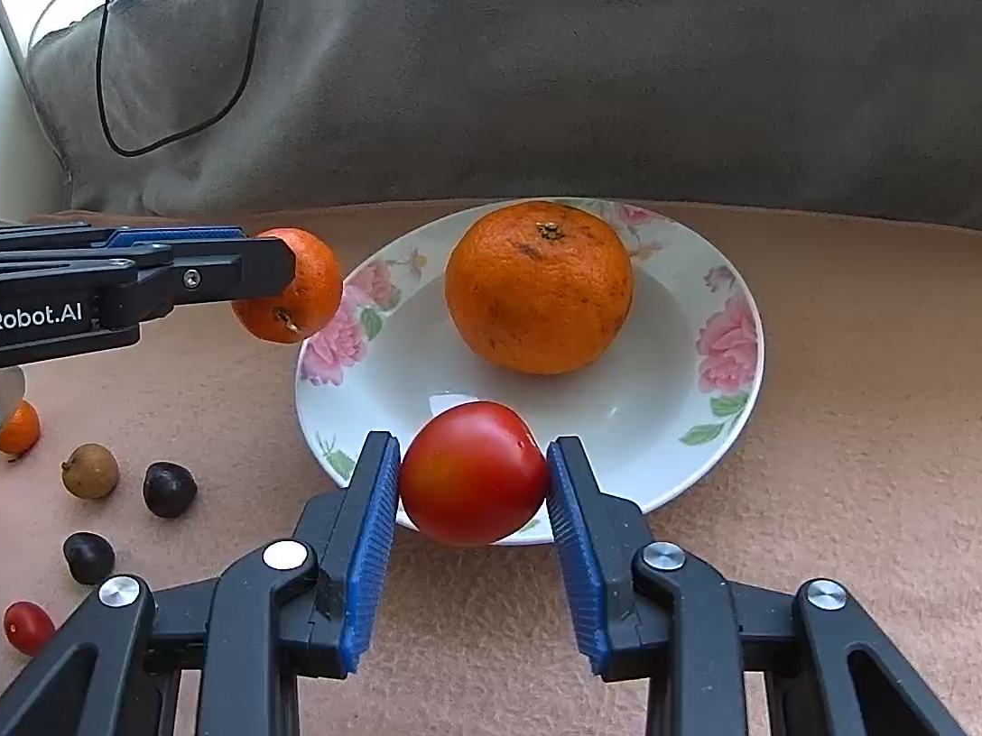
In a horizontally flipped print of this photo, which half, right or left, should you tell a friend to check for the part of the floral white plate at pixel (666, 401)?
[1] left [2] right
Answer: [1] left
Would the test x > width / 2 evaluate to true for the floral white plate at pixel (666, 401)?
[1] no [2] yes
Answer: [2] yes
